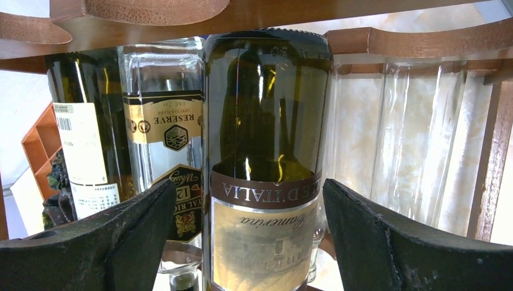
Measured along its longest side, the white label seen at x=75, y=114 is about 0.077 meters.
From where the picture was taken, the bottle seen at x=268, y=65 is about 0.119 meters away.
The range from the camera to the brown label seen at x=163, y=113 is 0.190 meters.
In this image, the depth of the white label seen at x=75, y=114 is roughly 0.231 meters.
